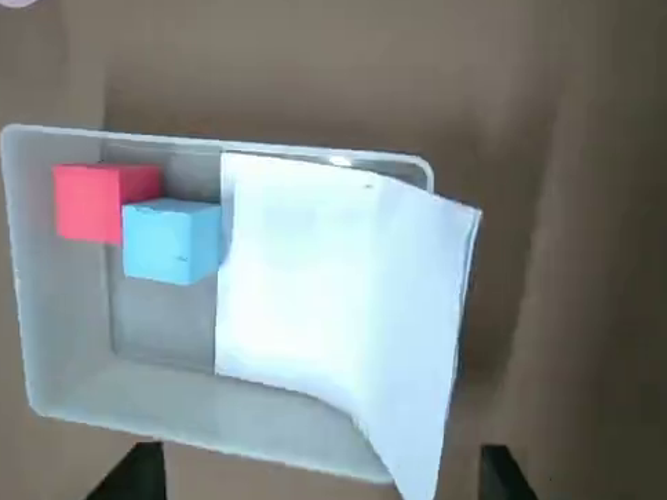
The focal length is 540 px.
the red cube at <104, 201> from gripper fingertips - 14.0 inches
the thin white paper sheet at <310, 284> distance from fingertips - 12.8 inches
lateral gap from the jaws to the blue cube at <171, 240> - left by 5.6 inches
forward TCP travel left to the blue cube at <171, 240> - 10.9 inches
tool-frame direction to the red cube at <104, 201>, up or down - up
